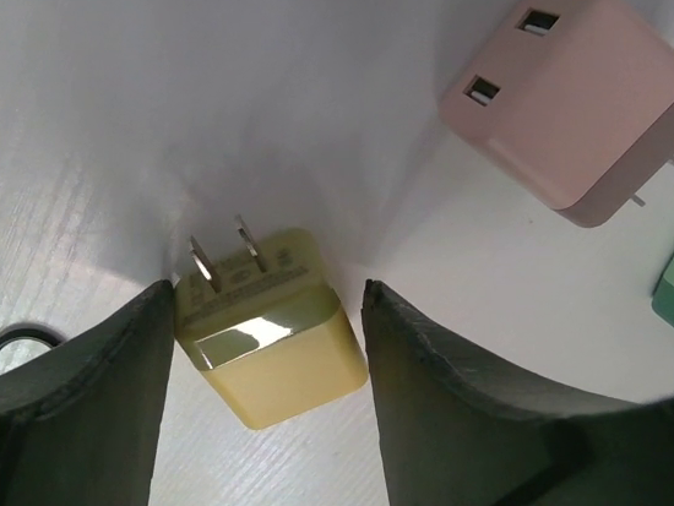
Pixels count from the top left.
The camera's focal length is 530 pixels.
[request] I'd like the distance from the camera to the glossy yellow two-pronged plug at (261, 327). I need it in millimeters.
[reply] Roughly 132mm.
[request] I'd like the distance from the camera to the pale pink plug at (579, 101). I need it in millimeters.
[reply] Roughly 111mm.
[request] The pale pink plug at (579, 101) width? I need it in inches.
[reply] Roughly 2.0in.
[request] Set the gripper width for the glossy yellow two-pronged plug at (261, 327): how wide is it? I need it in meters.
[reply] Roughly 0.040m.
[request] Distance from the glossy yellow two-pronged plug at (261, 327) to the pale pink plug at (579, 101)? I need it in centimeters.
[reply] Roughly 8.8cm.
